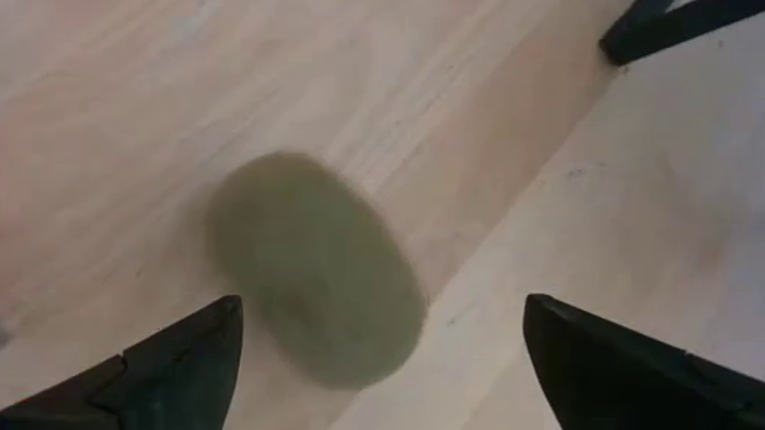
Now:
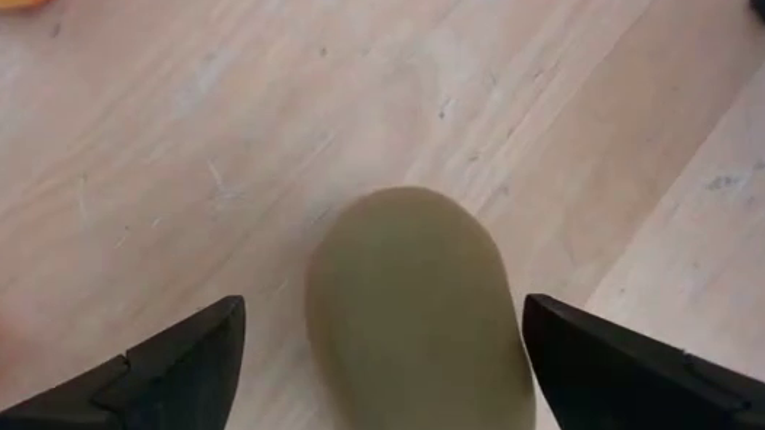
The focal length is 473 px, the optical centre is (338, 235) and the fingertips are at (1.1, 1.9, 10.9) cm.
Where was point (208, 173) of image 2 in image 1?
[183, 104]
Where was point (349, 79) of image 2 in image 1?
[310, 44]
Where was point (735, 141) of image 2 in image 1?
[585, 144]
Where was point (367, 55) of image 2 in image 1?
[326, 28]
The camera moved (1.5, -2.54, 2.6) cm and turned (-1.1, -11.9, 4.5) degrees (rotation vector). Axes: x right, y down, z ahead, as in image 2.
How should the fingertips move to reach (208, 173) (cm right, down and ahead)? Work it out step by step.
Match in image 1: (183, 104)
Lens distortion: small
With the camera's turn undone = (183, 104) rotated by (1.1, 11.9, -4.5) degrees = (276, 109)
Disparity in x = 276 - 208 = 68 px
Pixels from centre = 276 - 338 = -62 px
Depth = (focal length · move right - pixels from centre · move ahead) / disparity = (473 · 1.5 - (-62) · 2.6) / 68 = (709.5 - (-161.2)) / 68 = 870.7 / 68 = 12.8 cm
Right of the camera = (x - centre x) · depth / focal length = (208 - 338) · 12.8 / 473 = -3.5 cm
Down from the camera = (y - centre y) · depth / focal length = (173 - 235) · 12.8 / 473 = -1.7 cm
From the fingertips = (right, down, depth) - fingertips = (-3.5, -1.7, 12.8) - (1.1, 1.9, 10.9) = (-4.6, -3.6, 1.9) cm
Between the fingers? no
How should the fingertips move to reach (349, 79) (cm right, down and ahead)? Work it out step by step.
Match in image 1: (310, 44)
Lens distortion: small
With the camera's turn undone = (310, 44) rotated by (1.1, 11.9, -4.5) degrees = (393, 31)
Disparity in y = 31 - 79 = -48 px
Pixels from centre = 31 - 235 = -204 px
Depth = (focal length · move down - pixels from centre · move ahead) / disparity = (473 · (-2.54) - (-204) · 2.6) / (-48) = (-1201.42 - (-530.4)) / (-48) = -671.02 / (-48) = 14.0 cm
Right of the camera = (x - centre x) · depth / focal length = (349 - 338) · 14.0 / 473 = 0.3 cm
Down from the camera = (y - centre y) · depth / focal length = (79 - 235) · 14.0 / 473 = -4.6 cm
From the fingertips = (right, down, depth) - fingertips = (0.3, -4.6, 14.0) - (1.1, 1.9, 10.9) = (-0.8, -6.5, 3.1) cm
Between the fingers? no
